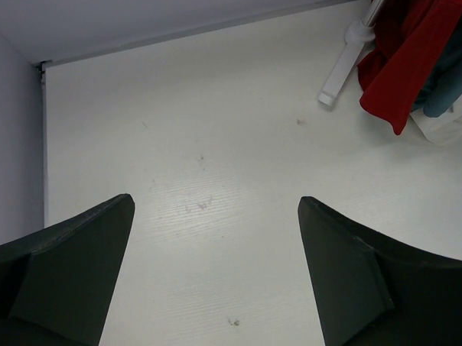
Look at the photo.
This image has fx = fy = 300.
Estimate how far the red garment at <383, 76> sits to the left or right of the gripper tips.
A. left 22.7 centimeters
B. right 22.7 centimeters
B.
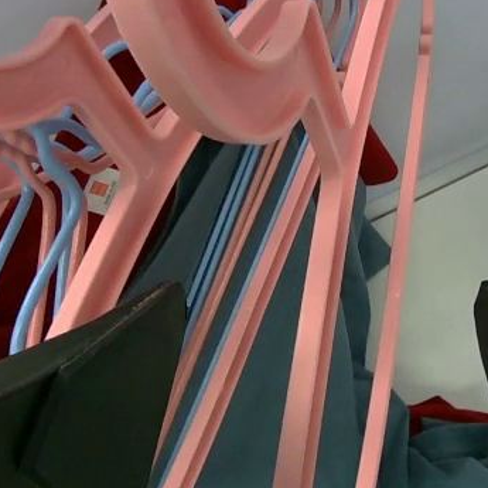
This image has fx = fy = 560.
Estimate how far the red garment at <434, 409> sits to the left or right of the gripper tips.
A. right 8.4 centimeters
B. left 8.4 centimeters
A.
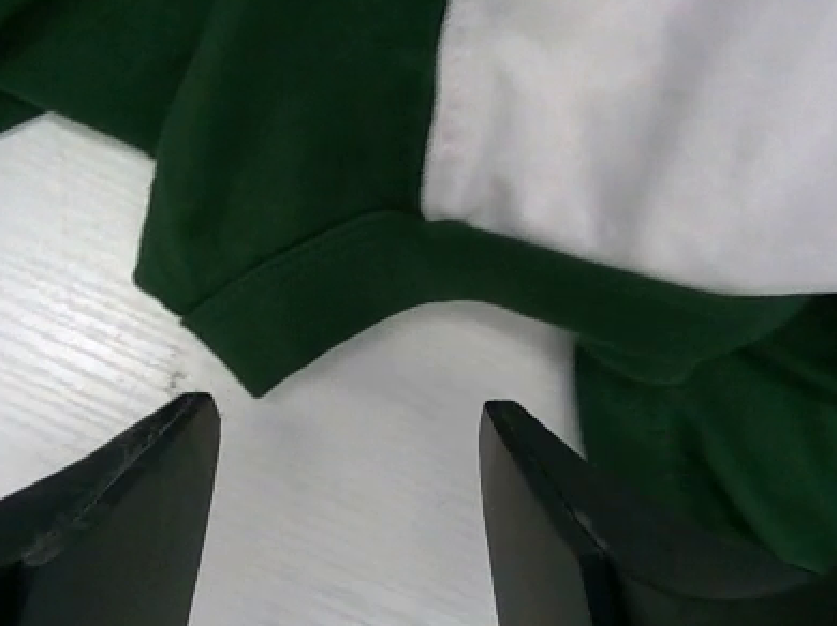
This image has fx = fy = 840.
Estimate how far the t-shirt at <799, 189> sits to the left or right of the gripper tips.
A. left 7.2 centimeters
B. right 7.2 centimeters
B.
